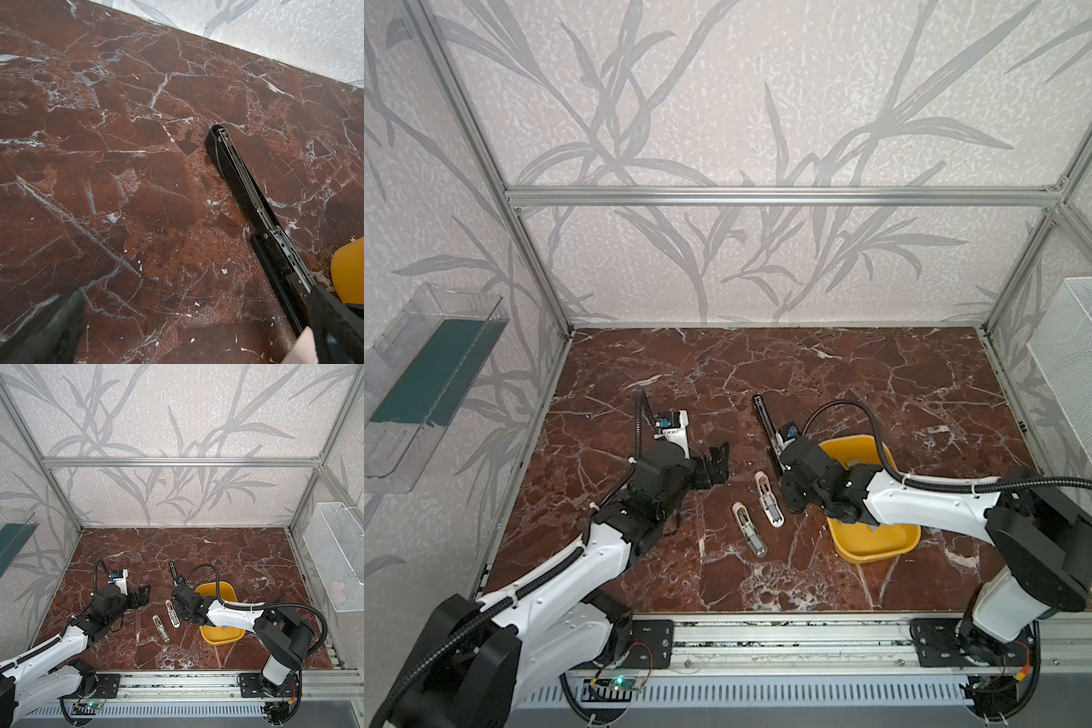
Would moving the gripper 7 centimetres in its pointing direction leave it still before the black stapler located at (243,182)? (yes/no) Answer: Yes.
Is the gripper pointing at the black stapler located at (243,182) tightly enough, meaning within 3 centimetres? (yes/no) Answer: No.
